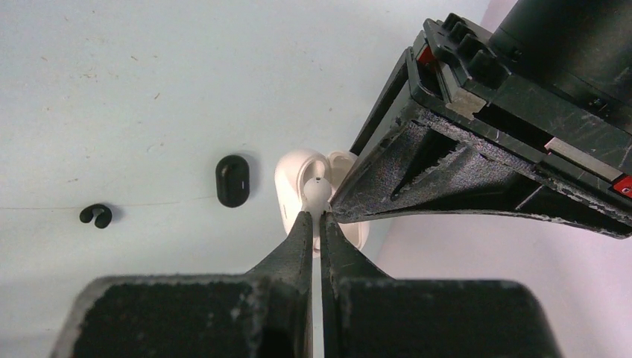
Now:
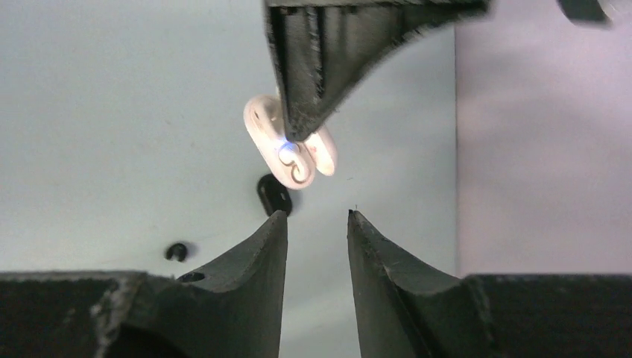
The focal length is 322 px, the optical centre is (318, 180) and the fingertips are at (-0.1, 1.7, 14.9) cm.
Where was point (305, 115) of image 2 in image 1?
[363, 206]
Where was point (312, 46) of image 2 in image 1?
[416, 154]
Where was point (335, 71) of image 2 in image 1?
[425, 187]
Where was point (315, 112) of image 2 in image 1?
[376, 209]
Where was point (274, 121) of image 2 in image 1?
[318, 182]
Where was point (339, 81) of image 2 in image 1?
[422, 198]
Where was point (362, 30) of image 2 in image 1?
[479, 171]
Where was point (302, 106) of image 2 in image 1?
[364, 197]
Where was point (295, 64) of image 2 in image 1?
[386, 160]
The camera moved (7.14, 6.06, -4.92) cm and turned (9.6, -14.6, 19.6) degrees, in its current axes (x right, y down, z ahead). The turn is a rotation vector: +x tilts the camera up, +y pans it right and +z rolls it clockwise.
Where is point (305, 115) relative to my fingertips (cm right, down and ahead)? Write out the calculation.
Match in image 1: (363, 206)
Lens distortion: small
Without the rotation = (363, 206) rotated by (-9.6, 14.6, -19.6) degrees = (469, 231)
Shift in x = 469 - 305 = 164 px
Pixels from centre = 469 - 318 = 151 px
Depth = (focal length * move right - pixels from centre * move ahead) / shift = (322 * 7.14 - 151 * (-4.92)) / 164 = (2299.08 - (-742.92)) / 164 = 3042 / 164 = 18.5 cm
Right of the camera = (x - centre x) * depth / focal length = (305 - 318) * 18.5 / 322 = -0.7 cm
Down from the camera = (y - centre y) * depth / focal length = (115 - 180) * 18.5 / 322 = -3.7 cm
Offset = (right, down, depth) - fingertips = (-0.7, -3.7, 18.5) - (-0.1, 1.7, 14.9) = (-0.6, -5.4, 3.6) cm
Between the fingers? no
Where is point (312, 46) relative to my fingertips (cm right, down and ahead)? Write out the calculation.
Match in image 1: (416, 154)
Lens distortion: small
Without the rotation = (416, 154) rotated by (-9.6, 14.6, -19.6) degrees = (505, 158)
Shift in x = 505 - 312 = 193 px
Pixels from centre = 505 - 318 = 187 px
Depth = (focal length * move right - pixels from centre * move ahead) / shift = (322 * 7.14 - 187 * (-4.92)) / 193 = (2299.08 - (-920.04)) / 193 = 3219.12 / 193 = 16.7 cm
Right of the camera = (x - centre x) * depth / focal length = (312 - 318) * 16.7 / 322 = -0.3 cm
Down from the camera = (y - centre y) * depth / focal length = (46 - 180) * 16.7 / 322 = -6.9 cm
Offset = (right, down, depth) - fingertips = (-0.3, -6.9, 16.7) - (-0.1, 1.7, 14.9) = (-0.2, -8.6, 1.8) cm
Between the fingers? no
